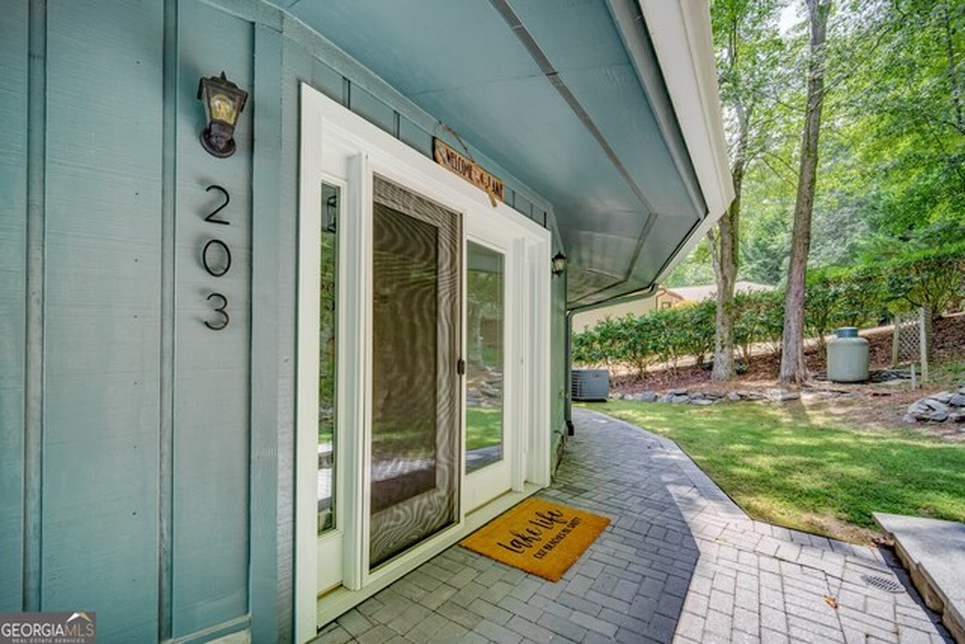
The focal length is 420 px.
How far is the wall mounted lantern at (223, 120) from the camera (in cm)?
144.6
